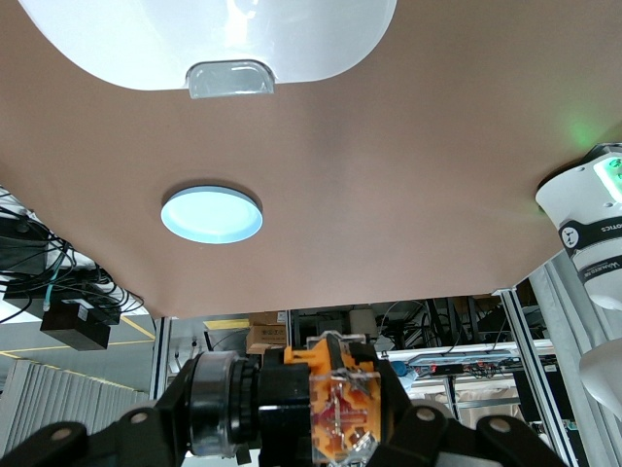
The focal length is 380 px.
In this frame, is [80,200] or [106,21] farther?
[80,200]

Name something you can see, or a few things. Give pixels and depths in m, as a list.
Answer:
- switch (335, 404): 0.126 m

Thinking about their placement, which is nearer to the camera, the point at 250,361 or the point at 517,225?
the point at 250,361

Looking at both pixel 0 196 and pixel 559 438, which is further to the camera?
pixel 559 438

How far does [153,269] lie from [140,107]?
0.519 metres

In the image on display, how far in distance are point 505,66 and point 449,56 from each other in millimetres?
80

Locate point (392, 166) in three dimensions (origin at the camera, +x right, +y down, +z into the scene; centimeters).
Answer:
(13.2, -11.4, 62.8)

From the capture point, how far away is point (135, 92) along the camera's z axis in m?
0.467

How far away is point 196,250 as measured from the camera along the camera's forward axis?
842 mm

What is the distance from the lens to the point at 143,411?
0.113m

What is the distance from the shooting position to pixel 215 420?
0.123 meters

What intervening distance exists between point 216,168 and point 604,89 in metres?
0.572

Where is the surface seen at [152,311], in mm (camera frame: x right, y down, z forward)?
(-505, 241, 1175)

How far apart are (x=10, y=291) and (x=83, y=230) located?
0.296 metres

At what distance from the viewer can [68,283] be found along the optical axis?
0.889m

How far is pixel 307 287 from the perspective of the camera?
1088 millimetres

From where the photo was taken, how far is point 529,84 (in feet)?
1.631

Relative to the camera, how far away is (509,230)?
859 millimetres
